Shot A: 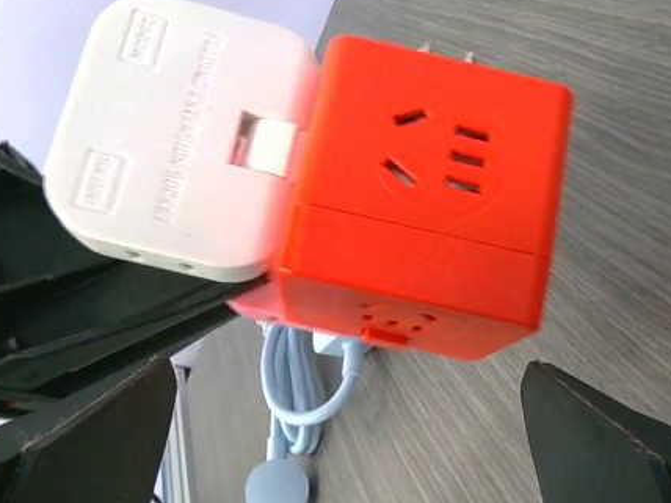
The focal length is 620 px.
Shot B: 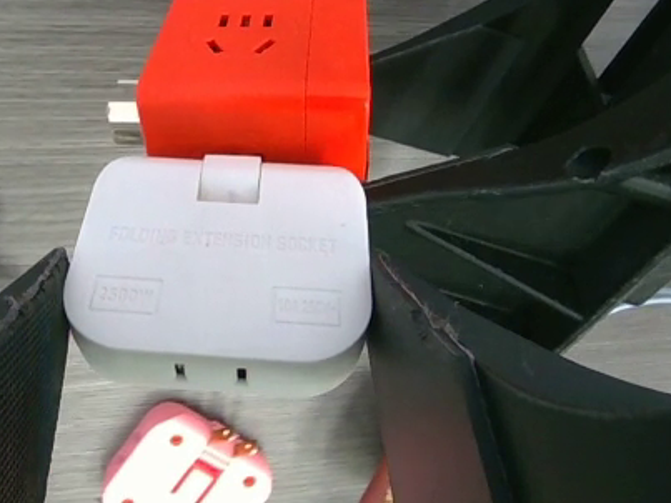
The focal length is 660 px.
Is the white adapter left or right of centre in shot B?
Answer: left
